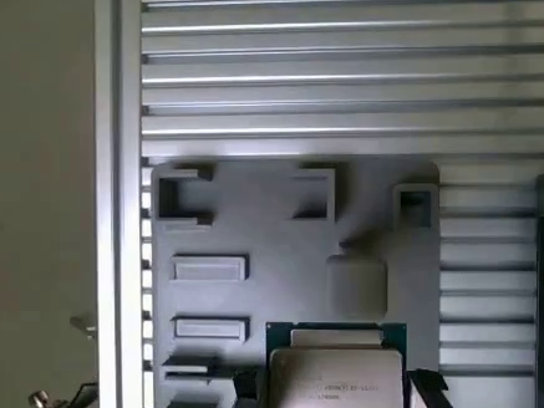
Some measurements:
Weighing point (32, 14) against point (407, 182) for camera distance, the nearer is point (407, 182).
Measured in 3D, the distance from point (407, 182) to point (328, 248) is 7.6cm.
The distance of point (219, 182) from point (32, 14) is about 125.2cm.
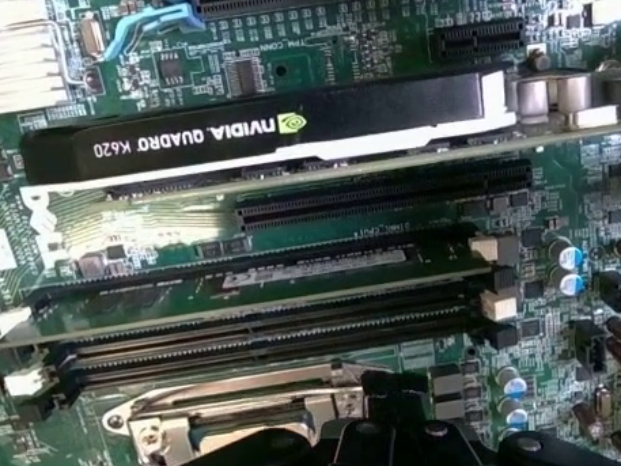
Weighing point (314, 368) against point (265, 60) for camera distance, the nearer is point (265, 60).
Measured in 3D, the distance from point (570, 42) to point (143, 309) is 14.8cm.
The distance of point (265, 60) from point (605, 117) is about 9.8cm.
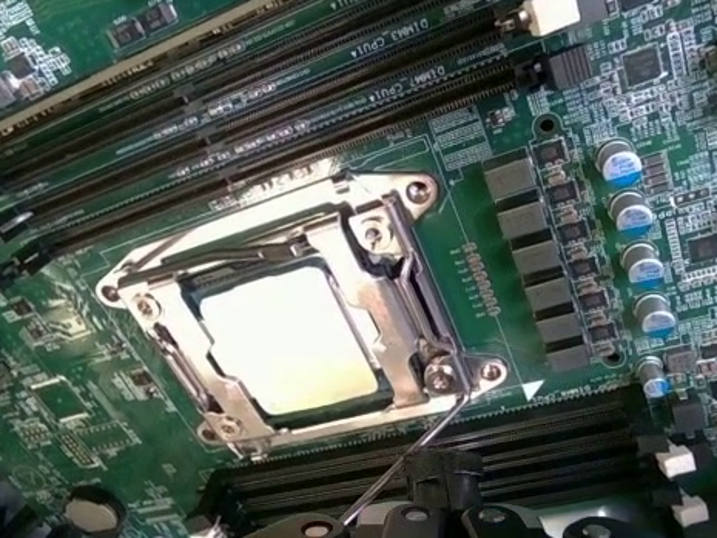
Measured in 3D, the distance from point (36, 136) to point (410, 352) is 10.9cm.
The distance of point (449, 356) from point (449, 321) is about 1.0cm.
